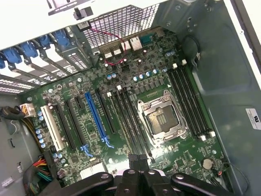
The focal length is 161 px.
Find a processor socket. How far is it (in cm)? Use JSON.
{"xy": [161, 120], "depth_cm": 31.5}
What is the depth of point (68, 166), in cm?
30.3
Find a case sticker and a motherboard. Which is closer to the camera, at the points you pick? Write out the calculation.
Case sticker: pixel (255, 118), depth ≈ 21.1 cm
Motherboard: pixel (122, 122), depth ≈ 31.2 cm
Comparison: 21.1 < 31.2
Answer: case sticker
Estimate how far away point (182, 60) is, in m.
0.307
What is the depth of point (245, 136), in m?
0.242
